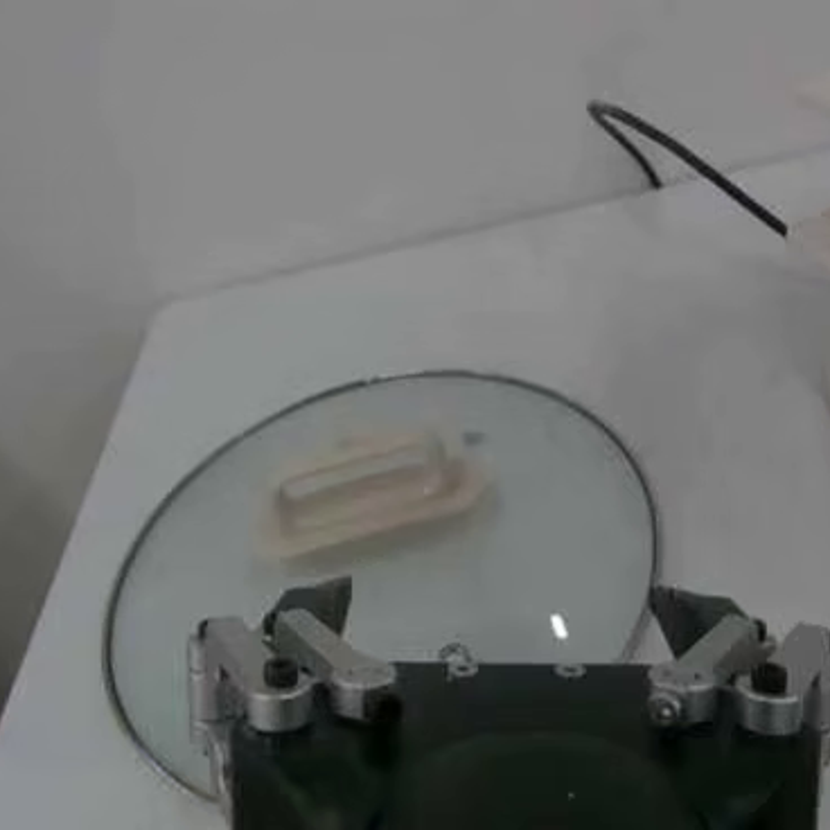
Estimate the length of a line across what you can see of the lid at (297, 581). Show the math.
Real size ≈ 28.2 cm
Edges: (107, 643), (639, 471)
Apparent size = √((639 - 107)² + (643 - 471)²) = 559 px
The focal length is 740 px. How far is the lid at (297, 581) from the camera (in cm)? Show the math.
Distance from the camera = focal length × real size / apparent size = 740 × 28.2 / 559 = 37.3 cm
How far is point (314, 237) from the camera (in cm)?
64.3
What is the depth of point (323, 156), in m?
0.604
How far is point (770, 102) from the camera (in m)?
0.643
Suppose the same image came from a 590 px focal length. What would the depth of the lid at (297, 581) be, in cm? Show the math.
Distance from the camera = focal length × real size / apparent size = 590 × 28.2 / 559 = 29.8 cm
